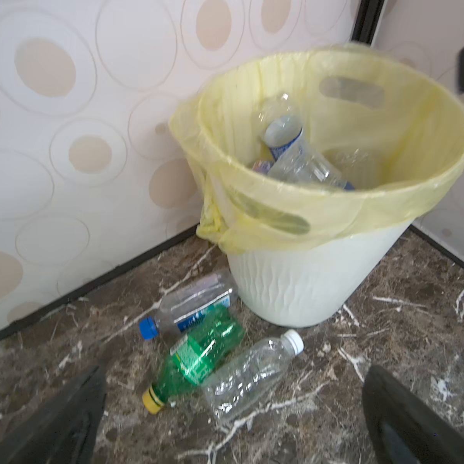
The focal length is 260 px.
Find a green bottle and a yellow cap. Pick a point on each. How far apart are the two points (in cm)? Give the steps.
Green bottle: at (197, 353), depth ≈ 35.4 cm
Yellow cap: at (153, 405), depth ≈ 35.0 cm
Difference in the image plane ≈ 8.6 cm
Depth difference = 35.4 - 35.0 = 0.4 cm
Distance = sqrt(difference in the image plane^2 + depth difference^2) = sqrt(8.6^2 + 0.4^2) = 8.6 cm
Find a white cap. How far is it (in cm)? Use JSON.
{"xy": [289, 337], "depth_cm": 38.8}
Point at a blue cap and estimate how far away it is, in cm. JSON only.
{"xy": [148, 329], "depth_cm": 39.8}
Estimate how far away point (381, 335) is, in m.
0.416
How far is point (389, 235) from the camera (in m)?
0.233
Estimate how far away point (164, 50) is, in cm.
35.5
